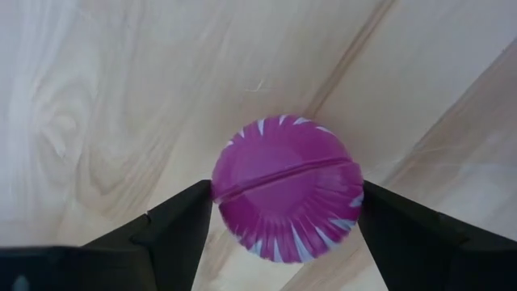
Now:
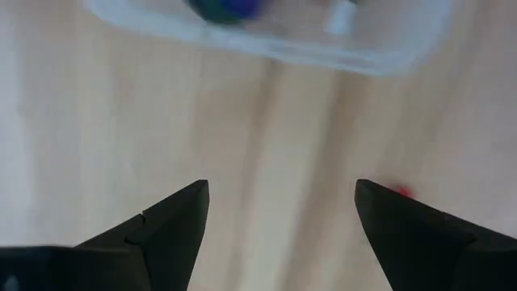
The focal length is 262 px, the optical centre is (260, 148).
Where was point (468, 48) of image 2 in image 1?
out of view
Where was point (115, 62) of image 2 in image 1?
out of view
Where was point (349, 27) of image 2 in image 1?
out of view
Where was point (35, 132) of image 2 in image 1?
out of view
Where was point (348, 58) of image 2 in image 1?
out of view
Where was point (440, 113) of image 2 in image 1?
out of view
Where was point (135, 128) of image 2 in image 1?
out of view
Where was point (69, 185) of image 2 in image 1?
out of view
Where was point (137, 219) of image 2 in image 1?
on the gripper
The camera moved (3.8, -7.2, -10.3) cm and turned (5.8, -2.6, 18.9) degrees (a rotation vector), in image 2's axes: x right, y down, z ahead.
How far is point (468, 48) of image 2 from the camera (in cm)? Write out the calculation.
In image 1: out of view, so can't triangulate
Estimated depth ~ 15.9 cm
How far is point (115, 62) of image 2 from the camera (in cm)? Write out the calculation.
In image 1: out of view, so can't triangulate
Estimated depth ~ 19.0 cm
